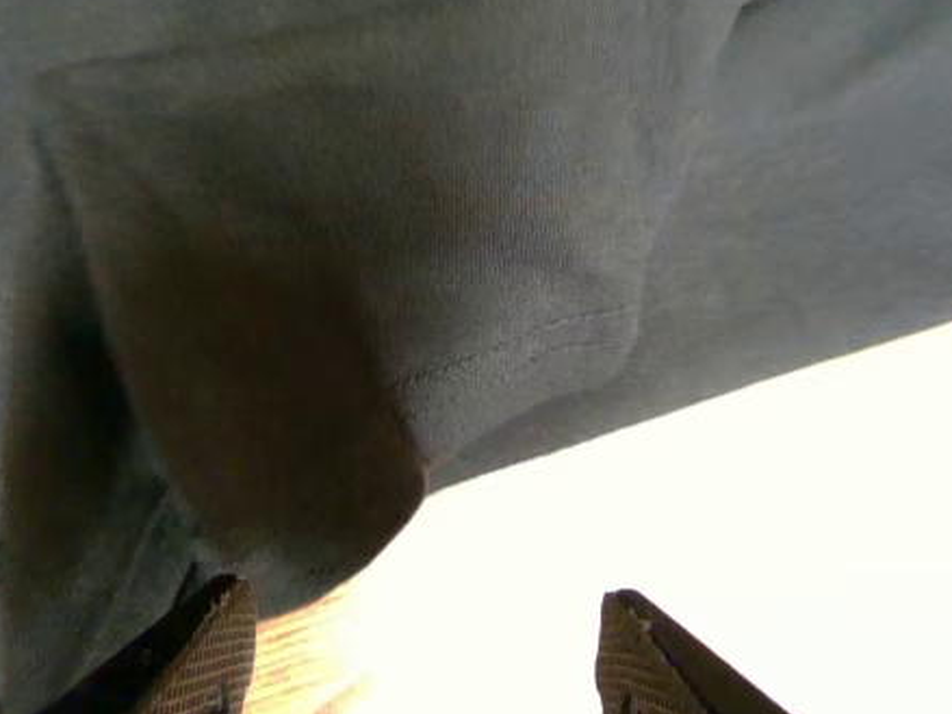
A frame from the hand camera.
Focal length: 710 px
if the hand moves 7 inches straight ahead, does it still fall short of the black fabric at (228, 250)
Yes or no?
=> no
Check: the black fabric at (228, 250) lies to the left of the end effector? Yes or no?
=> yes
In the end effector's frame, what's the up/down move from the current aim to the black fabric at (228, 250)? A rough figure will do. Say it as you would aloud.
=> one inch up
